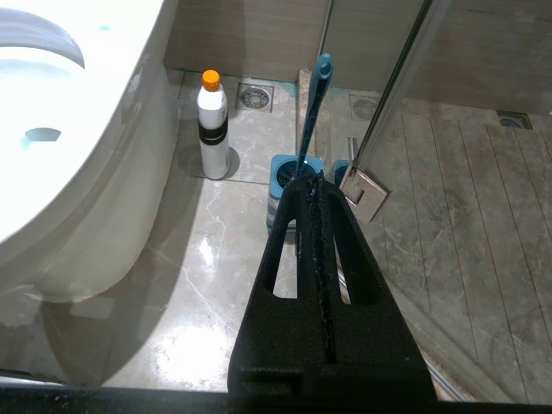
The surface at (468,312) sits 76.6 cm from the camera.
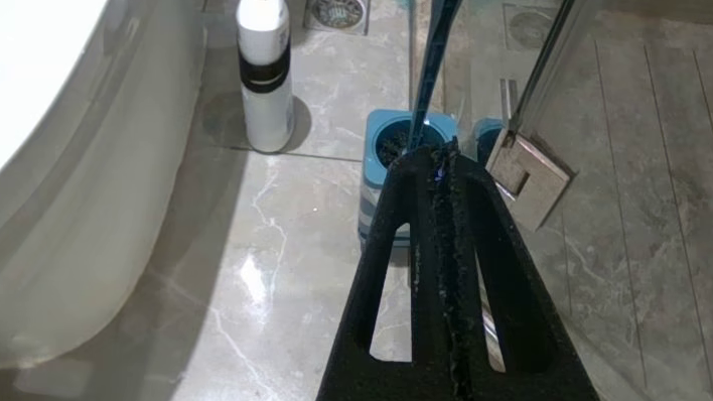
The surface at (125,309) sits 79.2 cm from the camera.
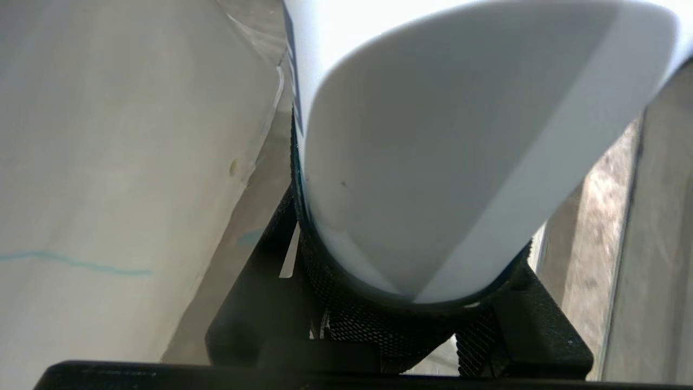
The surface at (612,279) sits 29.1 cm from the camera.
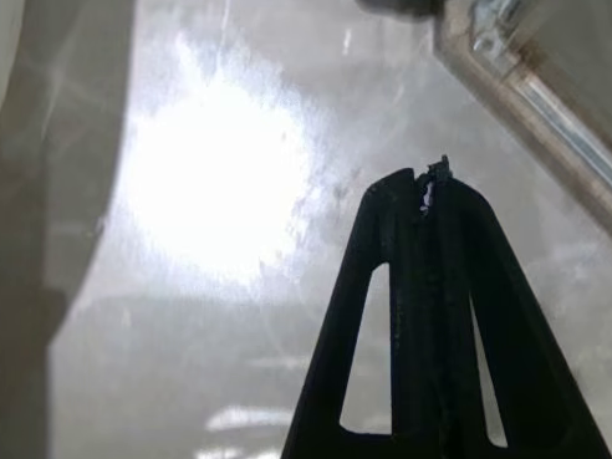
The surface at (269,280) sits 63.0 cm from the camera.
